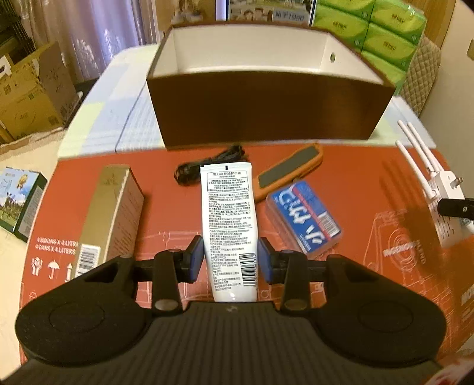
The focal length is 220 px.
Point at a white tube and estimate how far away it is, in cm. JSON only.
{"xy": [228, 225], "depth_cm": 15.6}
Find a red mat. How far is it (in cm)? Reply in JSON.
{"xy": [370, 184], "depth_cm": 28.2}
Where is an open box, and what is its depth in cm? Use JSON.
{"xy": [267, 110], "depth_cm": 26.6}
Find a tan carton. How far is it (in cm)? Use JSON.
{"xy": [110, 213], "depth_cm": 18.6}
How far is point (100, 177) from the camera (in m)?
0.208
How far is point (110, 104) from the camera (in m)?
0.369
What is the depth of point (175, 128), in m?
0.275
